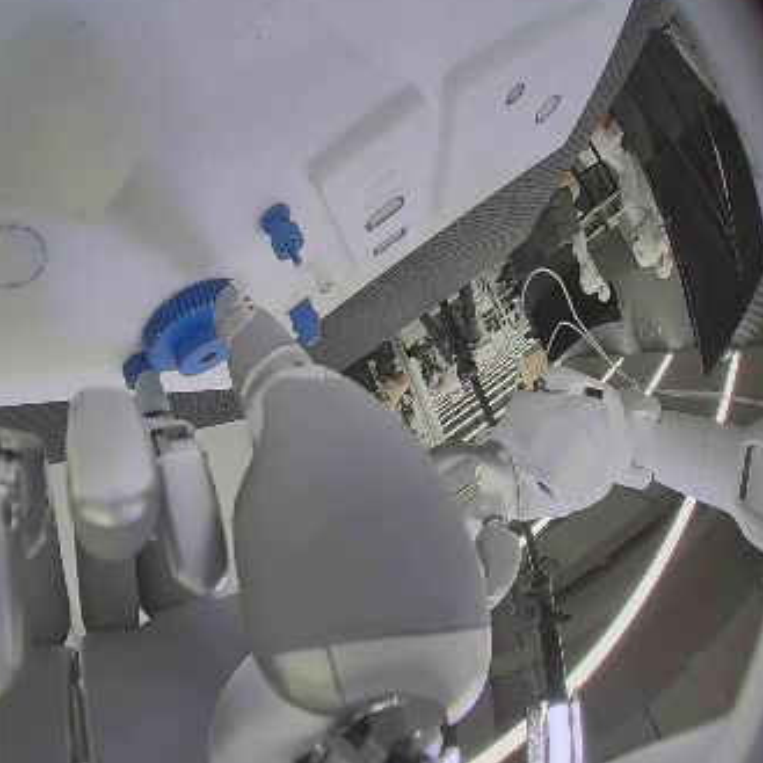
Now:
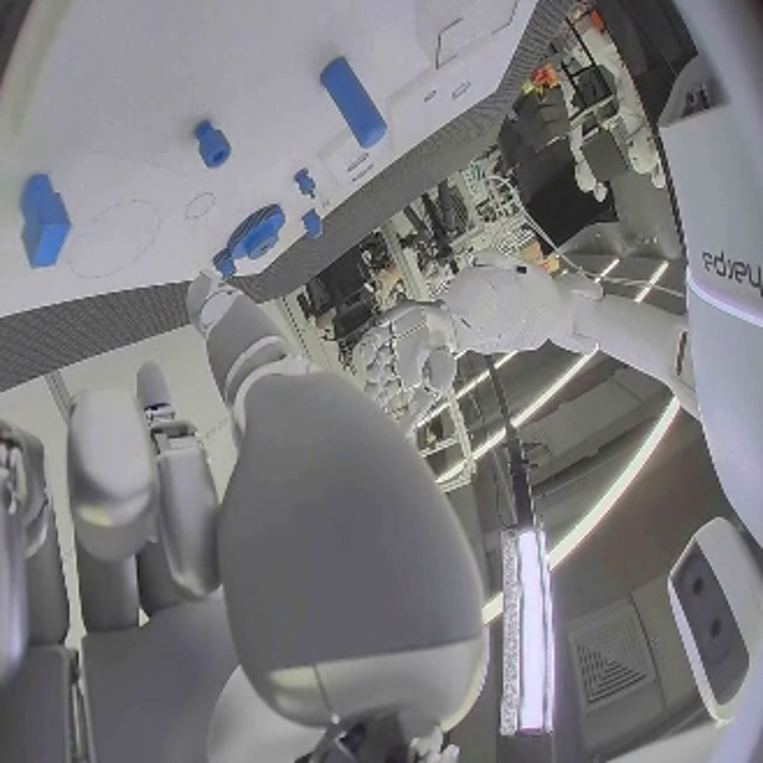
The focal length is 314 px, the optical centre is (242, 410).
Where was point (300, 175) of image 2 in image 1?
[272, 215]
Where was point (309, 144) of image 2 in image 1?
[284, 127]
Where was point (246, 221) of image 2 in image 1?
[170, 306]
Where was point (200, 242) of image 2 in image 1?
[76, 339]
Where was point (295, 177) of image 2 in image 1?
[264, 220]
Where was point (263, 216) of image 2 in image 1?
[201, 298]
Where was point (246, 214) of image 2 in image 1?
[166, 291]
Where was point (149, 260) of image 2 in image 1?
out of view
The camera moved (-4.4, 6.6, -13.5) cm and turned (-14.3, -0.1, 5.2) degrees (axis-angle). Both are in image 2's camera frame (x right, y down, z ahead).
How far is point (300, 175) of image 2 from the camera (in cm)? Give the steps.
Same point in image 1: (272, 215)
Lens distortion: too large to triangulate
Depth: about 23.5 cm
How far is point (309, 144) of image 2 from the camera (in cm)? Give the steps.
Same point in image 1: (284, 127)
Lens distortion: too large to triangulate
Depth: about 19.8 cm
